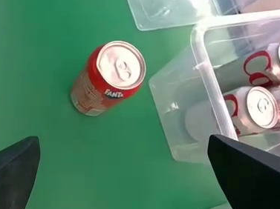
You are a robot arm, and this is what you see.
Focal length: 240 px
1. distance camera the red Fanta can at <108, 79>
Roughly is fine. Tell me briefly.
The red Fanta can at <108, 79> lies at roughly 0.25 meters from the camera.
2. teleop here, will the red Fanta can at <108, 79> fit between the pads at 0.03 meters open?
No
